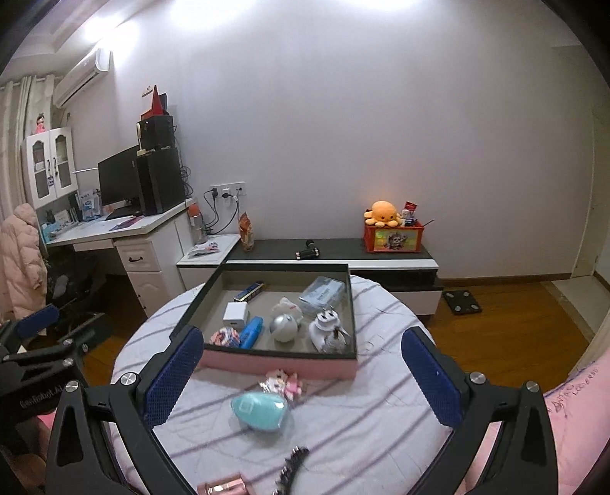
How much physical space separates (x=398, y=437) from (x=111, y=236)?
1.489m

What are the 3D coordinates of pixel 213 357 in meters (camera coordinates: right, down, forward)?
(-0.134, 0.160, 0.302)

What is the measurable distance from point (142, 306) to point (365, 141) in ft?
5.575

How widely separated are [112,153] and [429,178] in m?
2.358

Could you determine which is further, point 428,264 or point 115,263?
point 115,263

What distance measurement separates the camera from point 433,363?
0.074m

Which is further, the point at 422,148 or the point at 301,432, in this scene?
the point at 422,148

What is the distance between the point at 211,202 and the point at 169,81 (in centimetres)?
96.9

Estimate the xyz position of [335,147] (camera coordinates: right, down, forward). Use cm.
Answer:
(18.0, -58.4, 129.6)

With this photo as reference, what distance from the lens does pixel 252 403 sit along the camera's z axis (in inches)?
9.39

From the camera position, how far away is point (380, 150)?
127.8 centimetres

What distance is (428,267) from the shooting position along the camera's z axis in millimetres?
1136

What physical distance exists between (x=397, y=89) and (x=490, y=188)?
93.3 cm

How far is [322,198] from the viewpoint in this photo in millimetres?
1427

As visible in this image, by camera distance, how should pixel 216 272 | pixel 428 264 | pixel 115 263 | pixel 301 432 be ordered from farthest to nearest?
1. pixel 115 263
2. pixel 428 264
3. pixel 216 272
4. pixel 301 432

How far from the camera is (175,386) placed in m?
0.071

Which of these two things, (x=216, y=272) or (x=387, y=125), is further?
(x=387, y=125)

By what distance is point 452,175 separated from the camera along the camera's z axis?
128.3 cm

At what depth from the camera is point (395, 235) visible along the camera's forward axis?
1258 millimetres

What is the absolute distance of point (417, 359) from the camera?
87mm

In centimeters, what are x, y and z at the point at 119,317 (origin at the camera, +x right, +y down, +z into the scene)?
(-147.7, 53.4, 139.7)

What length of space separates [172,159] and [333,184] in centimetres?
100.6

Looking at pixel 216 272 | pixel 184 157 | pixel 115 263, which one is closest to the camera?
pixel 216 272
